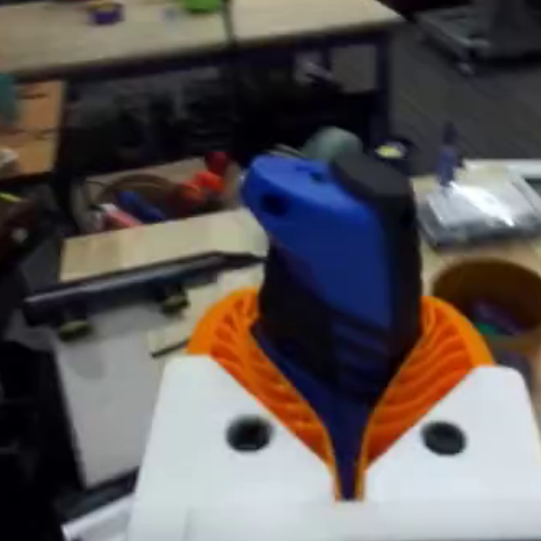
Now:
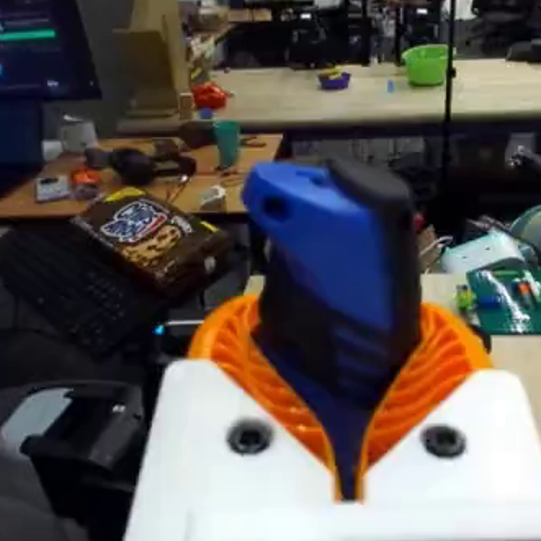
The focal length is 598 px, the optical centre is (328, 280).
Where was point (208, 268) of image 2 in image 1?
[18, 241]
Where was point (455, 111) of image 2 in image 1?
[240, 37]
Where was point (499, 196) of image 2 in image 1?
[298, 117]
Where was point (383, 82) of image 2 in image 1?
[158, 10]
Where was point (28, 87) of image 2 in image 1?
out of view
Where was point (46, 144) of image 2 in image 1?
out of view
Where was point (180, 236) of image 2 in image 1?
out of view
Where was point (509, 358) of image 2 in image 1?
hidden
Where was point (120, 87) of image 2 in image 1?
out of view
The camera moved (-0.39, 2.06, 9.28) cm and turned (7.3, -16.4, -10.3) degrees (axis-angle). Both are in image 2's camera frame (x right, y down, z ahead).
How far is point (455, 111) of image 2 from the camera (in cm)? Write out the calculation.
Match in image 1: (240, 37)
Lens distortion: small
Without the rotation = (240, 37) rotated by (-7.3, 16.4, 10.3) degrees = (449, 124)
Parallax in y = 124 - 111 = 13 px
Pixels from centre = 124 - 280 = -156 px
Depth = (focal length × move down - pixels from centre × move ahead) / parallax = (598 × 2.06 - (-156) × 9.28) / 13 = (1231.88 - (-1447.68)) / 13 = 2679.56 / 13 = 206.1 cm
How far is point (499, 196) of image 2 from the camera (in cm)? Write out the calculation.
Match in image 1: (298, 117)
Lens distortion: small
Without the rotation = (298, 117) rotated by (-7.3, 16.4, 10.3) degrees = (493, 205)
Parallax in y = 205 - 196 = 9 px, too small to triangulate
Estimated depth ≈ 228.3 cm
